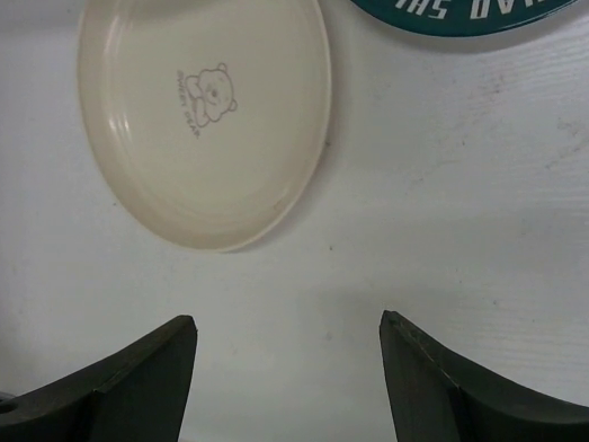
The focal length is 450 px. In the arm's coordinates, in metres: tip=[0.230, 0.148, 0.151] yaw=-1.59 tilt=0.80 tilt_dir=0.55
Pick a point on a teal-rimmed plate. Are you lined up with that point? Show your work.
Teal-rimmed plate: at (470, 8)
Where the gripper would land if it went straight down: (401, 253)
Offset right in the picture ≈ 0.033 m
Offset up in the picture ≈ 0.119 m
Picture right, in the arm's axes = (cos(yaw), sin(yaw)) = (cos(-1.59), sin(-1.59)) = (-0.019, -1.000)
Picture up, in the arm's axes = (-sin(yaw), cos(yaw)) = (1.000, -0.019)
Move = offset right · picture right + offset up · picture up = 0.033 · (-0.019, -1.000) + 0.119 · (1.000, -0.019) = (0.118, -0.035) m
Goal = tip + move = (0.230, 0.148) + (0.118, -0.035) = (0.348, 0.113) m
Length of the move = √(0.118² + (-0.035)²) = 0.123 m
Lined up (within 0.02 m)? 0.123 ≥ 0.02, so no
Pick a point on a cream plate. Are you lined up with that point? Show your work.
Cream plate: at (205, 104)
Where the gripper would land if it went straight down: (401, 253)
Offset right in the picture ≈ -0.131 m
Offset up in the picture ≈ 0.090 m
Picture right, in the arm's axes = (cos(yaw), sin(yaw)) = (cos(-1.59), sin(-1.59)) = (-0.019, -1.000)
Picture up, in the arm's axes = (-sin(yaw), cos(yaw)) = (1.000, -0.019)
Move = offset right · picture right + offset up · picture up = -0.131 · (-0.019, -1.000) + 0.090 · (1.000, -0.019) = (0.092, 0.129) m
Goal = tip + move = (0.230, 0.148) + (0.092, 0.129) = (0.322, 0.277) m
Length of the move = √(0.092² + 0.129²) = 0.158 m
Lined up (within 0.02 m)? 0.158 ≥ 0.02, so no
